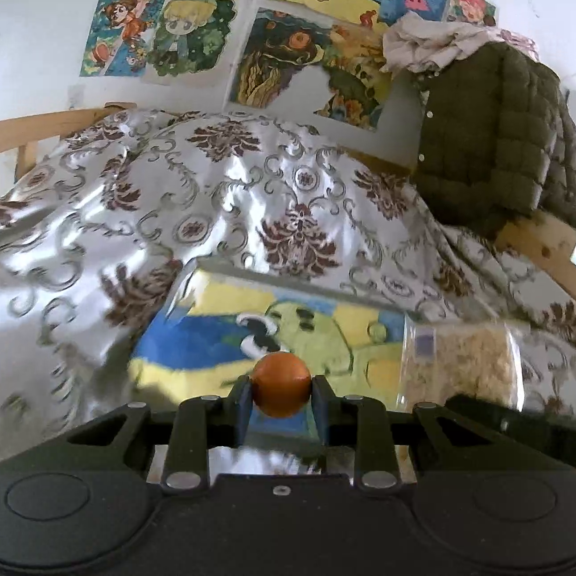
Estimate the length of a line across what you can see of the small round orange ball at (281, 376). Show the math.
Actual size: about 3.0 cm
Edges: (281, 351), (281, 417)
Apparent size = 417 - 351 = 66 px
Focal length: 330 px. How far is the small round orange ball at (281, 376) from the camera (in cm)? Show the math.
Distance from the camera = focal length * actual size / apparent size = 330 * 3.0 / 66 = 15.0 cm
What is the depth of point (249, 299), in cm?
44.1
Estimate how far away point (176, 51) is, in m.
0.835
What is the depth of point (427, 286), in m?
0.628
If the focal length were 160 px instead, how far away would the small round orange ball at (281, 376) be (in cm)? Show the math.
Distance from the camera = focal length * actual size / apparent size = 160 * 3.0 / 66 = 7.3 cm
